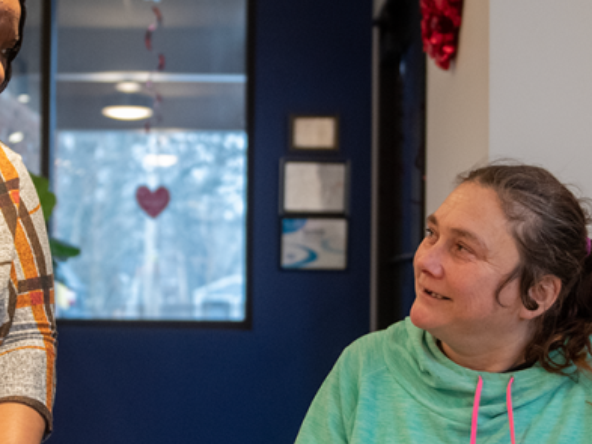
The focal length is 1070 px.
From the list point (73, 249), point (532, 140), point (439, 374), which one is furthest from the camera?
point (73, 249)

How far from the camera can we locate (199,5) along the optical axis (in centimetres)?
498

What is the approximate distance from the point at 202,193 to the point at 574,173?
9.18 feet

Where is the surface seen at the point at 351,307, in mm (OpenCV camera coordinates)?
(244, 383, 4817)

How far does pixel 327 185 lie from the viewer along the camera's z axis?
4814mm

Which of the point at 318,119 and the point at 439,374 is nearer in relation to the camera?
the point at 439,374

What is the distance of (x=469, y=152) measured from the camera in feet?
8.20

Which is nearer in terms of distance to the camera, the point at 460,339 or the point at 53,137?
the point at 460,339

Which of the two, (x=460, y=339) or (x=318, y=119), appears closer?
(x=460, y=339)

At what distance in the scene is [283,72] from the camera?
4.88 m

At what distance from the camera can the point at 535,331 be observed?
1515 mm

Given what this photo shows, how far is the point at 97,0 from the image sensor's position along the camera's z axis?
4.95 metres

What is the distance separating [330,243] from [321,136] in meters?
0.48

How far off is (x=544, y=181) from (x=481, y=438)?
0.37 meters

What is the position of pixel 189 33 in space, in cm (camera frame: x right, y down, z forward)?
(-49, -86, 497)

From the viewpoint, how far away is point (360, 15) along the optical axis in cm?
489

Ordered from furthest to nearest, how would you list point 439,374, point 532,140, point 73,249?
point 73,249
point 532,140
point 439,374

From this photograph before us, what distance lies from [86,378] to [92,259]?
547mm

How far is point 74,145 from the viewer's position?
4.91 m

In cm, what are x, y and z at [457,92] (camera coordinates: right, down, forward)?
(38, -31, 268)

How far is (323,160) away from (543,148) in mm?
2557

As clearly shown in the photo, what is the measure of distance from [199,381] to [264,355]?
0.31 m

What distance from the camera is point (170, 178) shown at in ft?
16.1
